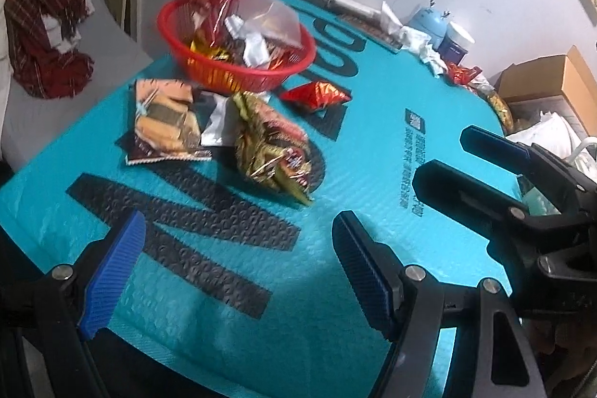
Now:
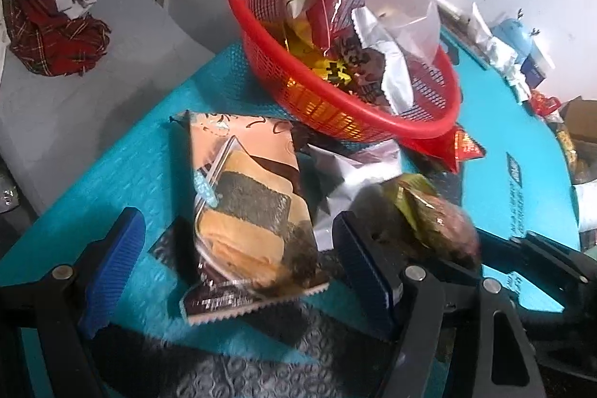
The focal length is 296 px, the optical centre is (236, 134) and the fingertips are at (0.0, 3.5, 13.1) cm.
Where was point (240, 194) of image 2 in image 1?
[159, 111]
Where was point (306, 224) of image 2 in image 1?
[194, 125]
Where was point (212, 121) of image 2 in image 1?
[147, 82]
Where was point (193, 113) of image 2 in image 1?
[138, 80]
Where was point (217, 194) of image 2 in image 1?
[147, 110]
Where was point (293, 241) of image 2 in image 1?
[186, 132]
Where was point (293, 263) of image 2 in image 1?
[184, 140]
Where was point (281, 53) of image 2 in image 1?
[179, 45]
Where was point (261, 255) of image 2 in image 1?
[167, 135]
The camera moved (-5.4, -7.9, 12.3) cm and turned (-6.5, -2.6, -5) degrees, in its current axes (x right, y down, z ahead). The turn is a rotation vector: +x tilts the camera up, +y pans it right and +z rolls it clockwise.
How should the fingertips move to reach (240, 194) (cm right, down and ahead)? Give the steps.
Same point in image 1: (159, 111)
Lens distortion: small
Corrected for the turn = (159, 111) rotated by (6.5, 2.6, 5) degrees = (176, 71)
Parallax in y = 71 - 194 = -123 px
Pixels from centre = 71 - 134 = -63 px
Depth = (focal length * move down - pixels from centre * move ahead) / parallax = (296 * (-7.9) - (-63) * 12.3) / (-123) = (-2338.4 - (-774.9)) / (-123) = -1563.5 / (-123) = 12.7 cm
Right of the camera = (x - centre x) * depth / focal length = (240 - 236) * 12.7 / 296 = 0.2 cm
Down from the camera = (y - centre y) * depth / focal length = (194 - 134) * 12.7 / 296 = 2.6 cm
Offset = (right, down, depth) - fingertips = (0.2, 2.6, 12.7) - (0.0, 3.5, 13.1) = (0.2, -0.9, -0.4) cm
Between the fingers? yes
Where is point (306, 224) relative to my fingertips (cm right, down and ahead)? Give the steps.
Same point in image 1: (194, 125)
Lens distortion: small
Corrected for the turn = (194, 125) rotated by (6.5, 2.6, 5) degrees = (210, 88)
Parallax in y = 88 - 224 = -136 px
Pixels from centre = 88 - 134 = -46 px
Depth = (focal length * move down - pixels from centre * move ahead) / parallax = (296 * (-7.9) - (-46) * 12.3) / (-136) = (-2338.4 - (-565.8)) / (-136) = -1772.6 / (-136) = 13.0 cm
Right of the camera ≈ 3.3 cm
Down from the camera ≈ 4.2 cm
Offset = (right, down, depth) - fingertips = (3.3, 4.2, 13.0) - (0.0, 3.5, 13.1) = (3.3, 0.7, -0.1) cm
Between the fingers? maybe
